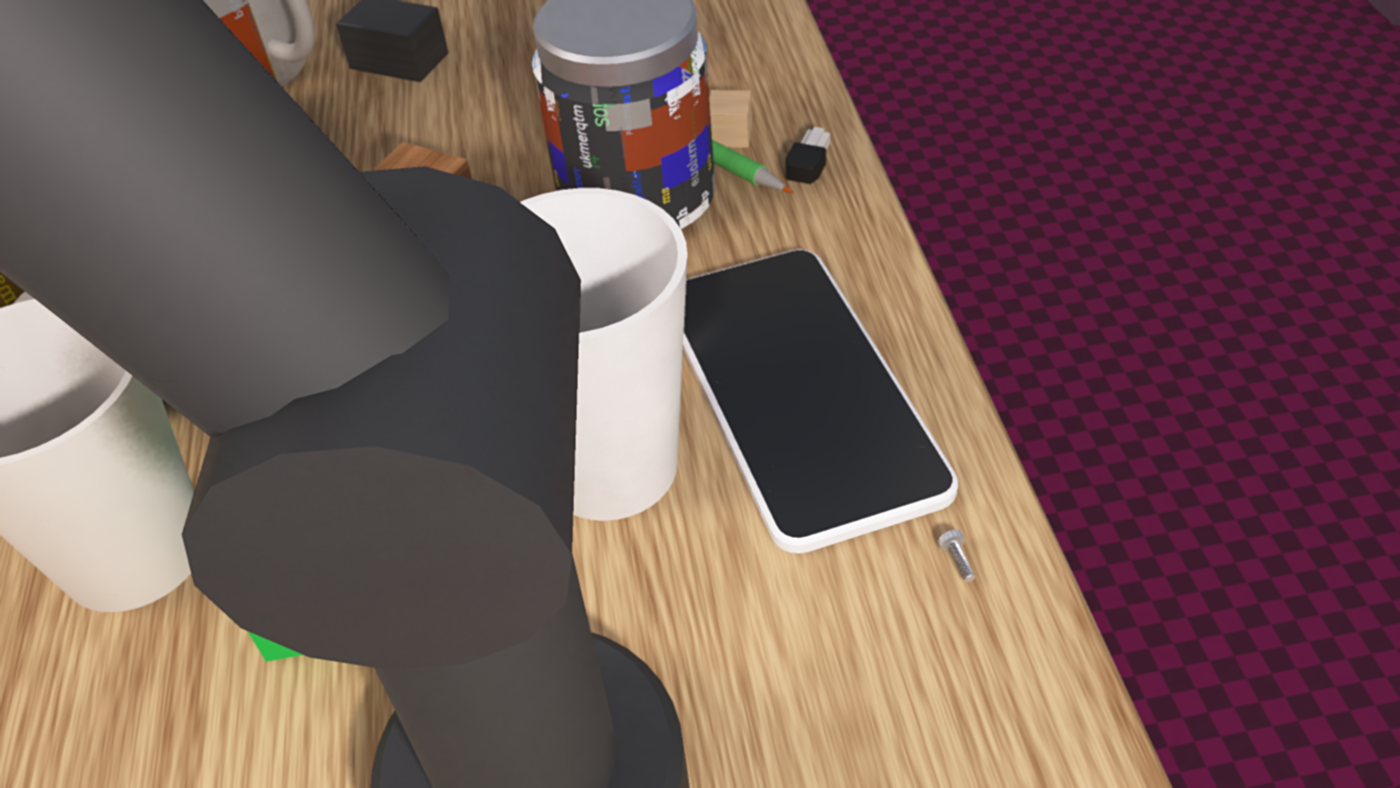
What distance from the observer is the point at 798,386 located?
51.8 cm

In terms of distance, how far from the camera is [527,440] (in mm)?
238

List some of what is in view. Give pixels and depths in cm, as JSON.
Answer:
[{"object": "bolt", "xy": [954, 546], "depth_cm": 46.1}, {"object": "plug", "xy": [808, 157], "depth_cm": 61.8}]

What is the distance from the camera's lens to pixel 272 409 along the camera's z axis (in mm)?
226

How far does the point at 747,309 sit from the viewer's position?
0.552m

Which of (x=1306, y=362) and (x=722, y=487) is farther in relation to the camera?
(x=1306, y=362)

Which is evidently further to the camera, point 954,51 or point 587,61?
point 954,51

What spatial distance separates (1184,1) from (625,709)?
7.214ft

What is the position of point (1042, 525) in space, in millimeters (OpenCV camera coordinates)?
(129, 50, 473)

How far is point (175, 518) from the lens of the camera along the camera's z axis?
46.2 cm

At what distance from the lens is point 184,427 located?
53.6cm

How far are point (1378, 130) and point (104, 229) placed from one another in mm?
2133

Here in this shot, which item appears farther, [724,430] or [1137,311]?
[1137,311]

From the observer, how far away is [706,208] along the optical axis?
0.605 meters

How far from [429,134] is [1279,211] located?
1536 millimetres

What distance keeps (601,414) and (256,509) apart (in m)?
0.210

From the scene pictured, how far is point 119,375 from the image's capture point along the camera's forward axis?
46.3cm

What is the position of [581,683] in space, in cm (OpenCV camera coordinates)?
(-3.1, 7.7, 33.1)
